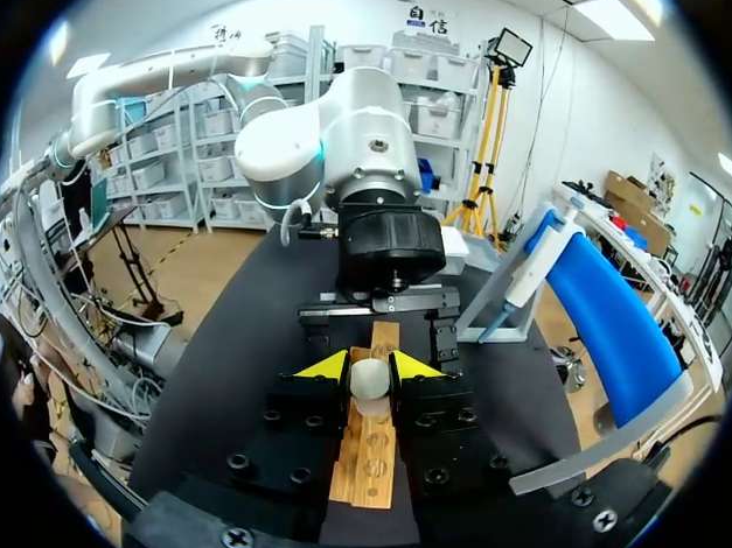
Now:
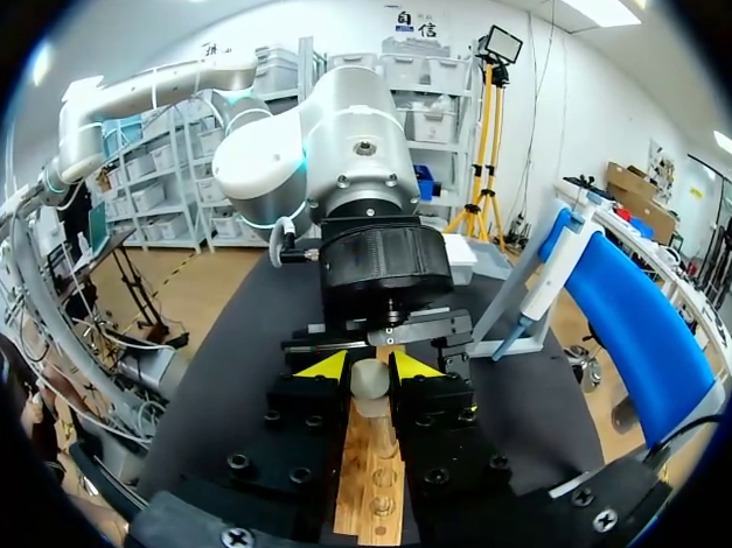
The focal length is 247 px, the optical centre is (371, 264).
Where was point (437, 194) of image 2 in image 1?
[435, 187]
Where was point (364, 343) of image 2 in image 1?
[369, 310]
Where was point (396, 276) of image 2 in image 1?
[403, 249]
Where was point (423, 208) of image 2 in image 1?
[422, 200]
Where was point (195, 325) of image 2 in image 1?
[190, 304]
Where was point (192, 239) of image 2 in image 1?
[190, 219]
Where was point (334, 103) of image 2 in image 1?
[351, 102]
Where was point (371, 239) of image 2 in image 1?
[386, 219]
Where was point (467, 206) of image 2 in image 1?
[464, 202]
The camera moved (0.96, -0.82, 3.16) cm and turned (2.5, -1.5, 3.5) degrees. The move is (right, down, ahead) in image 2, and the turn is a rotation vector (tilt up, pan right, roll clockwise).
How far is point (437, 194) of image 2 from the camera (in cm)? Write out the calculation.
In image 1: (435, 187)
Lens distortion: small
Corrected for the turn = (435, 187) rotated by (-2.5, 1.5, -3.5) degrees = (437, 194)
Disparity in x = 437 - 437 = 0 px, too small to triangulate
Depth ≈ 178.5 cm
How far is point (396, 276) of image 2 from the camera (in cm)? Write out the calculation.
In image 1: (403, 249)
Lens distortion: small
Corrected for the turn = (403, 249) rotated by (-2.5, 1.5, -3.5) degrees = (409, 258)
Disparity in y = 258 - 276 = -18 px
Pixels from centre = 258 - 264 = -6 px
Depth = (focal length * move down - pixels from centre * move ahead) / disparity = (247 * (-0.82) - (-6) * 3.16) / (-18) = (-202.54 - (-18.96)) / (-18) = -183.58 / (-18) = 10.2 cm
